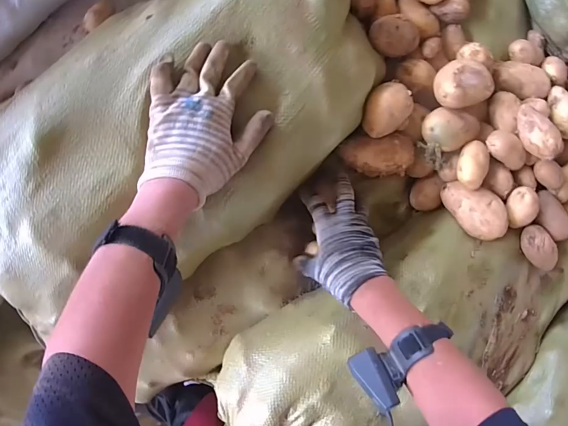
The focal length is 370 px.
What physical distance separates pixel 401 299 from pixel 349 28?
0.350m

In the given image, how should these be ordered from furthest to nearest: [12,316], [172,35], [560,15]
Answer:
[12,316] > [560,15] > [172,35]

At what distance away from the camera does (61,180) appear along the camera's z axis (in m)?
0.336

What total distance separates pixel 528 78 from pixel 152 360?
0.752 m

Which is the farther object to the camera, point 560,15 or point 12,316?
point 12,316

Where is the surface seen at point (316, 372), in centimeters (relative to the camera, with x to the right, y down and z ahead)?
(3.9, 19.0, 41.6)

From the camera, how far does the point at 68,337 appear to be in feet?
0.611

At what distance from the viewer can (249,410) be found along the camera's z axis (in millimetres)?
419

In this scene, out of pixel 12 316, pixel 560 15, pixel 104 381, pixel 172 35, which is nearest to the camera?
pixel 104 381

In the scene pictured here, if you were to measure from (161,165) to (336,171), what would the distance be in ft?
0.790

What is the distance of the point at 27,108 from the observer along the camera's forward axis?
33.6 cm

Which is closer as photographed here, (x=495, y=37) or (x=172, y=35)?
(x=172, y=35)

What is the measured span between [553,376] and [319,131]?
55.0 cm

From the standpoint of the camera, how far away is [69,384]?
156mm

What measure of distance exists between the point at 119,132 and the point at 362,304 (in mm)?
315

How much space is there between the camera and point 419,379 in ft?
1.060

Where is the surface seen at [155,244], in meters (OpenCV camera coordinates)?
(-0.097, 0.023, 0.269)

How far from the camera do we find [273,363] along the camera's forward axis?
0.433 m

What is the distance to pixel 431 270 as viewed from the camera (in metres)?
0.470

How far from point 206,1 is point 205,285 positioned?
0.373 metres

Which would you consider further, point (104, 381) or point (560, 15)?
point (560, 15)

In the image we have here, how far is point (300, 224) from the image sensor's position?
501mm

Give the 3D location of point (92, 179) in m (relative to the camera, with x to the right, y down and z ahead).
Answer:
(-0.195, -0.036, 0.344)
